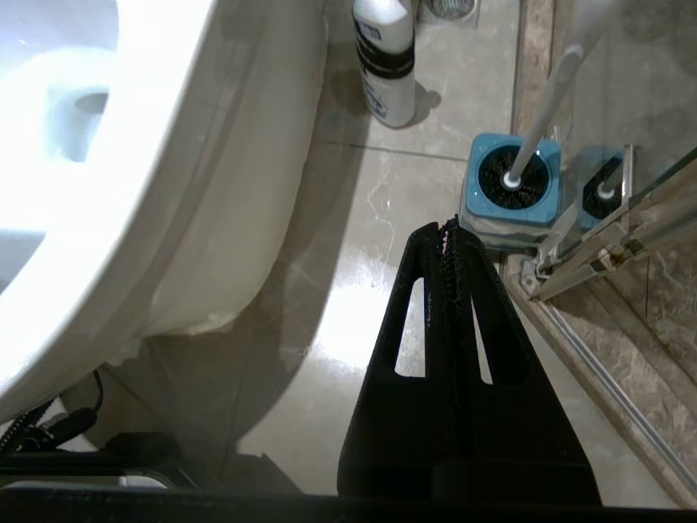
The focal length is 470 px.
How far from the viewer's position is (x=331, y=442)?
63.3 cm

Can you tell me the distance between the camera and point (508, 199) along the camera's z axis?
49.8cm

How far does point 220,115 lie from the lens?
346mm

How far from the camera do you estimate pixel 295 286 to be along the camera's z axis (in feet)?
2.273

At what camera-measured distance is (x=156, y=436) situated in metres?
0.667

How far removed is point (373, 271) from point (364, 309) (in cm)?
5.6

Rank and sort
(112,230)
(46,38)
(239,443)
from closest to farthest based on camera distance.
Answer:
(112,230) → (46,38) → (239,443)

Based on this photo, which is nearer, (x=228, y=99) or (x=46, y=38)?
(x=228, y=99)

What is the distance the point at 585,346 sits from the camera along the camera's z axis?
57.1 centimetres

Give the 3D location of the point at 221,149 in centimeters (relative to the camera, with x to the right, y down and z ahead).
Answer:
(-9.4, -8.3, 36.0)

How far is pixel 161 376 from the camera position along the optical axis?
2.328ft

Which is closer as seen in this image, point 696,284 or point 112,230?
point 112,230

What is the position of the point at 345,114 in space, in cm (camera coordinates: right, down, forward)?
(-0.4, -23.3, 74.7)

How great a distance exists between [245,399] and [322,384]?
0.380 ft

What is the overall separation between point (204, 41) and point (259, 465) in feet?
1.740

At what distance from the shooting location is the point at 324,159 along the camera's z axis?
0.735 m

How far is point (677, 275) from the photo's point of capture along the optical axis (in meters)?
0.558

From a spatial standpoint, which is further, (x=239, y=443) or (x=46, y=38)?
(x=239, y=443)

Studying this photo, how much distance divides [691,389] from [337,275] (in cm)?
47.9

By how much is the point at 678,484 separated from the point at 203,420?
23.87 inches

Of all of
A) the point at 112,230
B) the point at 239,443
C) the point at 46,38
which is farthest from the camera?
the point at 239,443

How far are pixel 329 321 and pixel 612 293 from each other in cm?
38.1

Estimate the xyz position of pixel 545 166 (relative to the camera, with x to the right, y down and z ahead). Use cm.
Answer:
(21.5, -10.4, 49.1)
